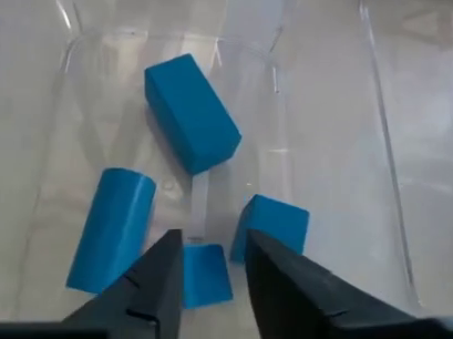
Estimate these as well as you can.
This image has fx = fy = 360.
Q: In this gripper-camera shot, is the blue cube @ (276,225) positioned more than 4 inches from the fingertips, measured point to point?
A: No.
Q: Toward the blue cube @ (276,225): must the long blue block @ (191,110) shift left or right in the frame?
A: Right.
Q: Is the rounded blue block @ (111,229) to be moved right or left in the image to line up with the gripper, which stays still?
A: Right.
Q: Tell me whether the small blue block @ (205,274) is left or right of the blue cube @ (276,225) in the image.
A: Left.
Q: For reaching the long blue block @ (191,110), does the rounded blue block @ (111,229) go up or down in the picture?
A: Up.
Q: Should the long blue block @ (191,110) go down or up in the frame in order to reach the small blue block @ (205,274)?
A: Down.
